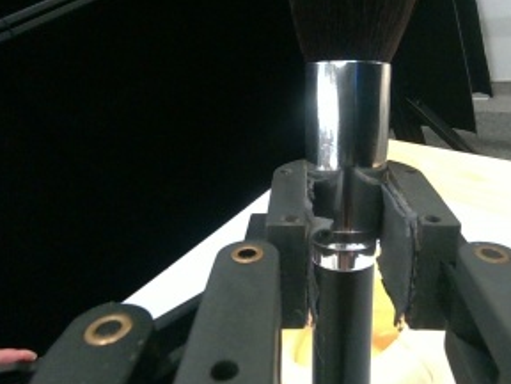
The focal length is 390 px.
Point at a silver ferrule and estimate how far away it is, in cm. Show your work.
Position in the image: (346, 84)
Edges: (348, 61), (348, 168)
Size in pixels = 168 − 61 = 107 px
Physical size ≈ 2.5 cm
Distance = focal length × physical size / size in pixels = 390 × 2.5 / 107 = 9.1 cm
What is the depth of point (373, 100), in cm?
9.2
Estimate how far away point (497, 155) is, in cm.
157.9
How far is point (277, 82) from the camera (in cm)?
130.7
